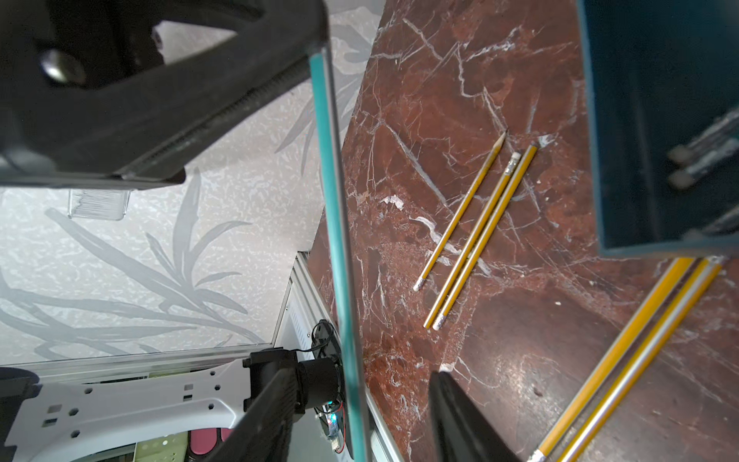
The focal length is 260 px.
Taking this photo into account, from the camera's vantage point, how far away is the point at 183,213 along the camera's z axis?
524mm

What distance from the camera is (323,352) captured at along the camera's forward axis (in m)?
0.466

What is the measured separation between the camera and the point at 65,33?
0.064 metres

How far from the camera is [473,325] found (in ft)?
0.819

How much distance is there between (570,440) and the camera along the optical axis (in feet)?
0.585

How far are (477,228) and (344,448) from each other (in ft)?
1.157

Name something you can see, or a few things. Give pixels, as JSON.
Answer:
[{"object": "pencil", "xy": [336, 223]}]

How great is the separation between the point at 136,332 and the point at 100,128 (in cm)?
72.7

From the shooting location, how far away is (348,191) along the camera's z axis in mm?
488

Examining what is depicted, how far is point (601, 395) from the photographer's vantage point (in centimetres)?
16.9

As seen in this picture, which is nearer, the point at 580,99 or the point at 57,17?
the point at 57,17

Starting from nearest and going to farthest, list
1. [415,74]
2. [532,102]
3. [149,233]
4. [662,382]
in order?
[662,382]
[532,102]
[415,74]
[149,233]

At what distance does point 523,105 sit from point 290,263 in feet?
1.898

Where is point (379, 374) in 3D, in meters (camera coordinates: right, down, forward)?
(0.025, 0.180, 0.354)

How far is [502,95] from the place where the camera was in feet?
0.835

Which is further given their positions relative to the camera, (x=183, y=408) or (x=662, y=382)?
(x=183, y=408)

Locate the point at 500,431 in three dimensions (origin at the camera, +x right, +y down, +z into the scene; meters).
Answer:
(0.118, 0.157, 0.218)

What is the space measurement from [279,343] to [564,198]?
2.261 ft
